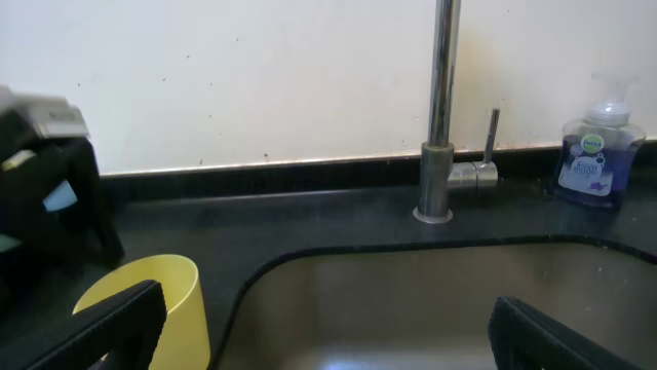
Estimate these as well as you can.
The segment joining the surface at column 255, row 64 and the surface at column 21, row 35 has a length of 30.1 cm.
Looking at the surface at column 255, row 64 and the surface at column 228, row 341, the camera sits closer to the surface at column 228, row 341.
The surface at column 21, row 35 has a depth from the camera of 43.0 cm.
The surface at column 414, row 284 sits 39.8 cm from the camera.
